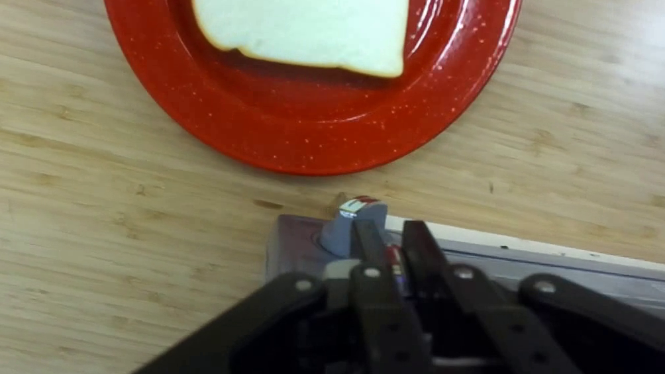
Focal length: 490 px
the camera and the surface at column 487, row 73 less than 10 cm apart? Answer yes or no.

No.

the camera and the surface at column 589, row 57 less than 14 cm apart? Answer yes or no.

No.

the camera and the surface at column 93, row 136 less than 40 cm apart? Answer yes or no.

Yes.

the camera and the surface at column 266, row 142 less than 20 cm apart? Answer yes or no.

No.

